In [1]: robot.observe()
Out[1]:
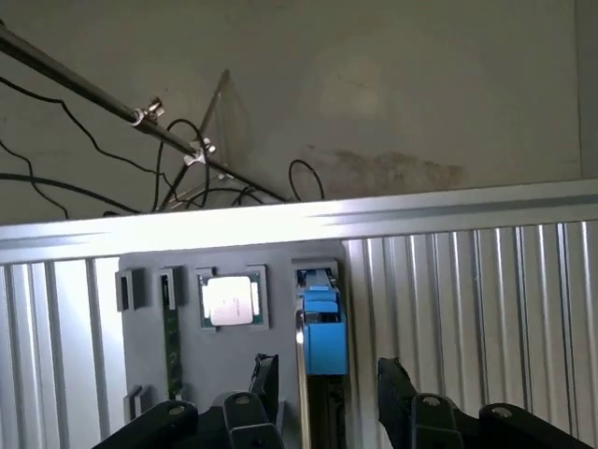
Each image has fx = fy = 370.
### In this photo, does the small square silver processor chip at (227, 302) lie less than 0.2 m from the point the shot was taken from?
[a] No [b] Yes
a

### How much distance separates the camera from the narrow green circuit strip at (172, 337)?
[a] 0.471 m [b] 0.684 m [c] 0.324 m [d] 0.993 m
c

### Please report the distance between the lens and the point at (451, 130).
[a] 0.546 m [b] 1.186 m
b

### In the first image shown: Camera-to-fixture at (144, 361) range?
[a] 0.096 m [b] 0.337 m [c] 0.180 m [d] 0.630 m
b

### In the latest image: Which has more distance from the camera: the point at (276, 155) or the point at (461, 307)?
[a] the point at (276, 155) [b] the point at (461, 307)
a

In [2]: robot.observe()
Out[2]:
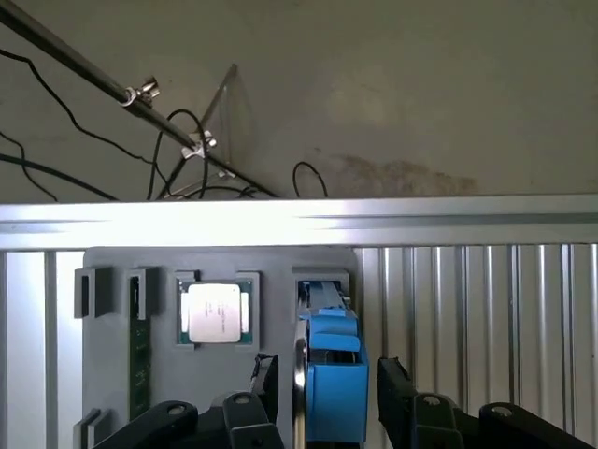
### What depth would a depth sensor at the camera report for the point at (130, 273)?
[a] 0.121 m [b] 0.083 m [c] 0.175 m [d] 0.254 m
d

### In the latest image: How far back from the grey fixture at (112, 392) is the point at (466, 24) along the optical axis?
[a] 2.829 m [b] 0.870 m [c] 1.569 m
b

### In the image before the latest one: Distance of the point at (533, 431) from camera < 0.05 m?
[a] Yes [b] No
b

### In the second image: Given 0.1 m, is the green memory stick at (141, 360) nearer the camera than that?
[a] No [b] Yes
a

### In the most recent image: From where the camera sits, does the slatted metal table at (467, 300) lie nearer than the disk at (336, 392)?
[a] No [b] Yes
a

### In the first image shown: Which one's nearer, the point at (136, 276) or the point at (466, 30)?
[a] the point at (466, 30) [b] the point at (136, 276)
b

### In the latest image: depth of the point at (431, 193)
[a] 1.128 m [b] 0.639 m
a

